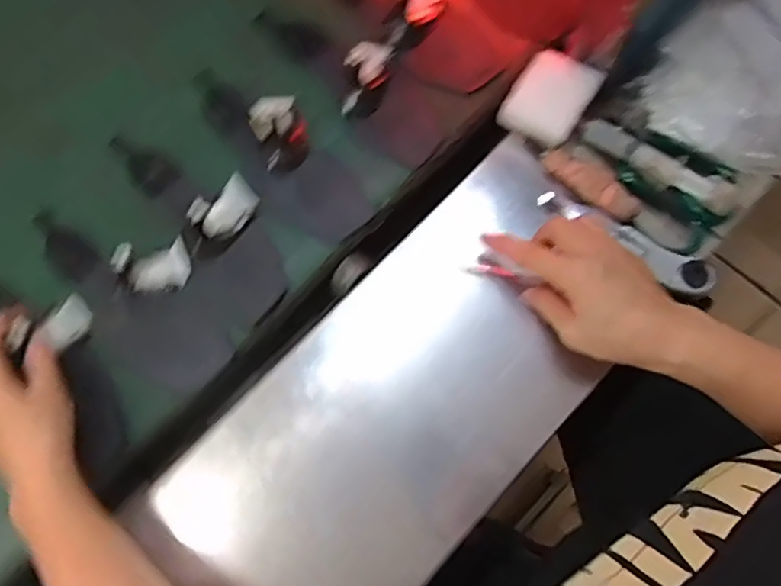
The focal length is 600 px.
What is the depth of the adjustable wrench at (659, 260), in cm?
49.9
